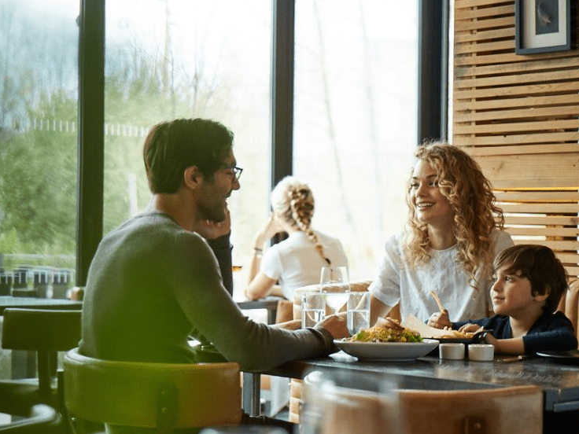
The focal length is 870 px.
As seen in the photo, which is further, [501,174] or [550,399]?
[501,174]

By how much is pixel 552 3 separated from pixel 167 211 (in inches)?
146

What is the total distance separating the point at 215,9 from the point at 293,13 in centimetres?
64

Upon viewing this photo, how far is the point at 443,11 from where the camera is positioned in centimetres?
654

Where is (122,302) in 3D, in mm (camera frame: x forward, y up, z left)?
(2098, -205, 401)

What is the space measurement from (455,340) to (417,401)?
914mm

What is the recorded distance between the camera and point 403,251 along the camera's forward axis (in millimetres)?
3350

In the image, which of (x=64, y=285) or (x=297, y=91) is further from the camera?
(x=297, y=91)

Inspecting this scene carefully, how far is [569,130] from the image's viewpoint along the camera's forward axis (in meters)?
5.28

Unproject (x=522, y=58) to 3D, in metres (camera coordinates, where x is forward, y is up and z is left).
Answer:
(5.47, 0.99, -1.46)

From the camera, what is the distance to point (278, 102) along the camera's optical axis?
18.4ft

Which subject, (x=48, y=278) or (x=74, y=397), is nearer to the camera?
(x=74, y=397)

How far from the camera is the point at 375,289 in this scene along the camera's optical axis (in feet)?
11.2

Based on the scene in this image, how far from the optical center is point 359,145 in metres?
6.16

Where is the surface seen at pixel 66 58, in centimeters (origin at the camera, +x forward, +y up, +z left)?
(460, 83, 117)

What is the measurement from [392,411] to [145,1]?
4634mm

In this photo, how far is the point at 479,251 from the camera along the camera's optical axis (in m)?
3.19

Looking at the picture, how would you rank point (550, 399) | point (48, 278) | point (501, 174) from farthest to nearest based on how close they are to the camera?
1. point (501, 174)
2. point (48, 278)
3. point (550, 399)

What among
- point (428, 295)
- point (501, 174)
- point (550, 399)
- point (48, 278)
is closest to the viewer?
point (550, 399)

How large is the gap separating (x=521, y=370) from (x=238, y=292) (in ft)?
11.5

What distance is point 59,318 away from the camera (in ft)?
11.5

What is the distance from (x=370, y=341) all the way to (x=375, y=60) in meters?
4.20

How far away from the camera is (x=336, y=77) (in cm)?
598
